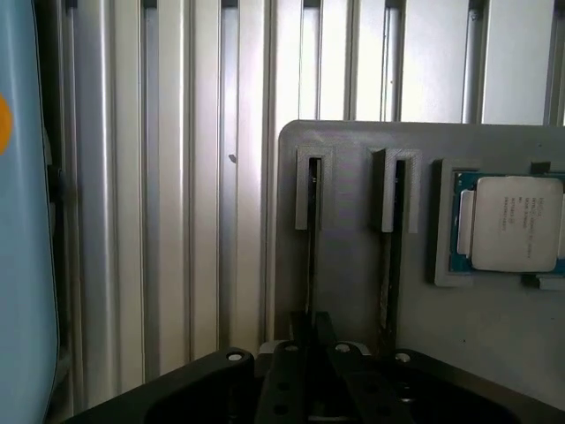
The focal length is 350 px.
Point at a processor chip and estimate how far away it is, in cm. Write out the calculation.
Position in the image: (516, 220)
Edges: (513, 271), (520, 177)
Size in pixels = √((520 - 513)² + (271 - 177)²) = 94 px
Actual size ≈ 4.2 cm
Depth = focal length · actual size / size in pixels = 350 · 4.2 / 94 = 15.6 cm
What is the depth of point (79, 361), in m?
0.186
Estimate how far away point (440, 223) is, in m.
0.156
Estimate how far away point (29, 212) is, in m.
0.141
